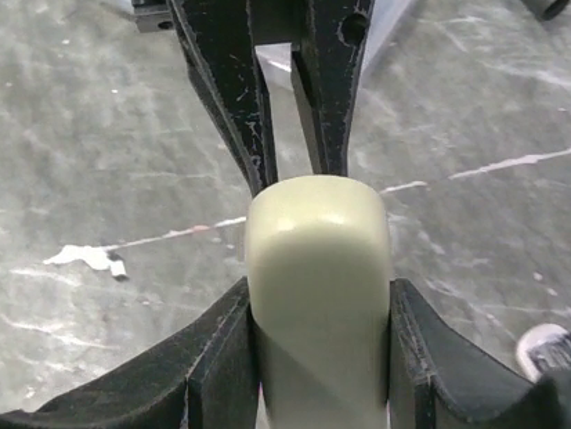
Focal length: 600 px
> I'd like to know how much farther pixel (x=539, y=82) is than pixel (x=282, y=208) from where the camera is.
0.246 m
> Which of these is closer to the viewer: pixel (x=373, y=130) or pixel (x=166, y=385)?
pixel (x=166, y=385)
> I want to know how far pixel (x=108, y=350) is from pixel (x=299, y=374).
0.217 m
